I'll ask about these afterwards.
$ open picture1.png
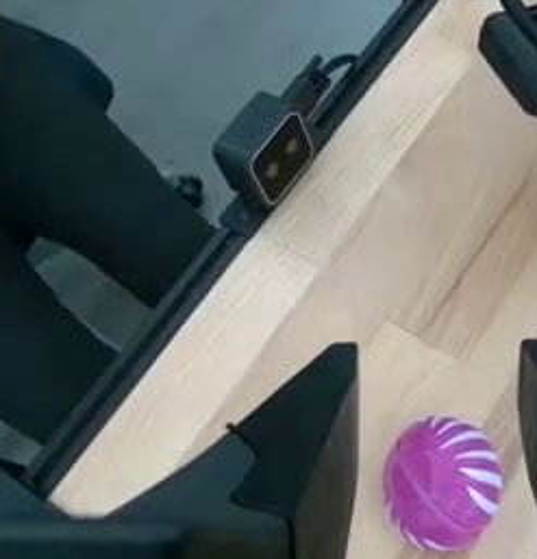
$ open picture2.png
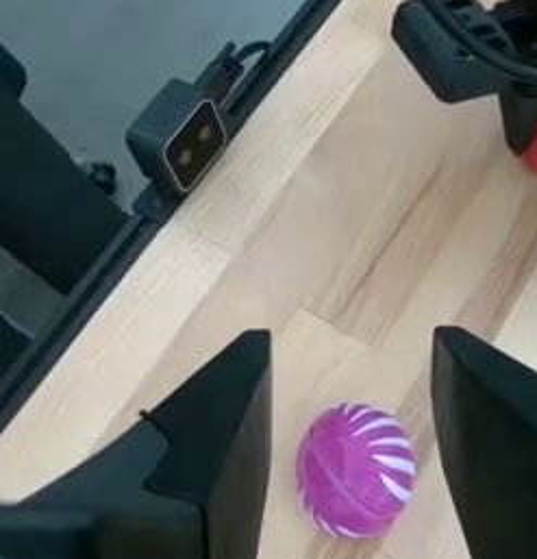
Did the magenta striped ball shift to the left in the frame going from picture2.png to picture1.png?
no
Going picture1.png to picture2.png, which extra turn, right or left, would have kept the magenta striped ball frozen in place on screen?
left
